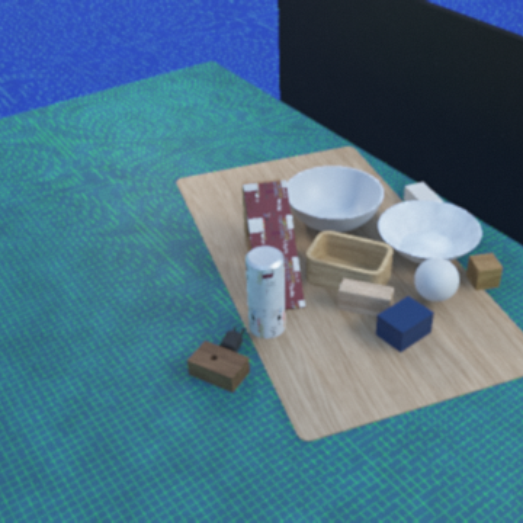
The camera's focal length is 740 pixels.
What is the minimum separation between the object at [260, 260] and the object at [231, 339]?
about 1.0 cm

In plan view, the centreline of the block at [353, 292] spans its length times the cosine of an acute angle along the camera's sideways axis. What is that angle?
about 19 degrees

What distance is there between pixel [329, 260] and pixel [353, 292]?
about 13.5 cm

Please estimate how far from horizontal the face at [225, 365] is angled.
about 1 degree

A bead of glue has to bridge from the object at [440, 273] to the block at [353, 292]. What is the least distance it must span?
about 3.9 cm

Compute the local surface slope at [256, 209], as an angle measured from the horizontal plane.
about 39 degrees

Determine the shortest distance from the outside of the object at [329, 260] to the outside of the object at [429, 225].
about 0.8 cm

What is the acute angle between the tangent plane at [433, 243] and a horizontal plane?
about 0 degrees

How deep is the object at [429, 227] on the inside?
about 4.0 cm

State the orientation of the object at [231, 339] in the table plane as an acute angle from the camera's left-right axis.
about 71 degrees

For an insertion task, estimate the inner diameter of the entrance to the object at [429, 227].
about 16.4 cm

